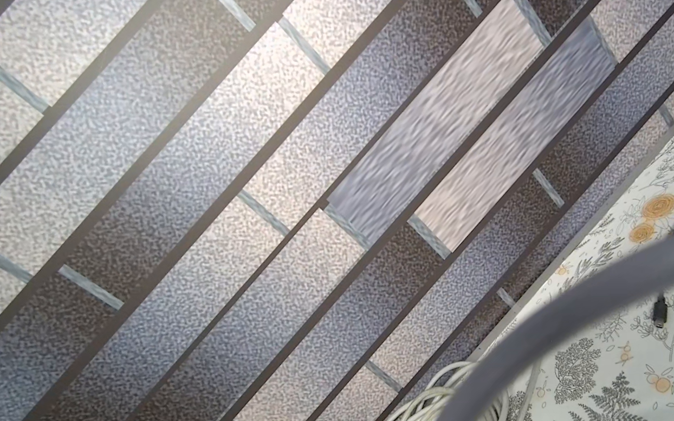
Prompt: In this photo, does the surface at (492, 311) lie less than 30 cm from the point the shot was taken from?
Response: no

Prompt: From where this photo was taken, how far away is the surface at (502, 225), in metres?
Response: Close to 0.496 m.

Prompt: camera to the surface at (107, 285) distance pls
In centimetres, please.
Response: I'd say 47.7 cm.

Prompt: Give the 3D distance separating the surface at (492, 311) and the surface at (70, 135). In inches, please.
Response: Best guess: 21.9 in.

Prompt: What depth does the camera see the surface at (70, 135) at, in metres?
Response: Looks like 0.451 m.

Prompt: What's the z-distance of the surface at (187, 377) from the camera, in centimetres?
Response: 50.2 cm from the camera.

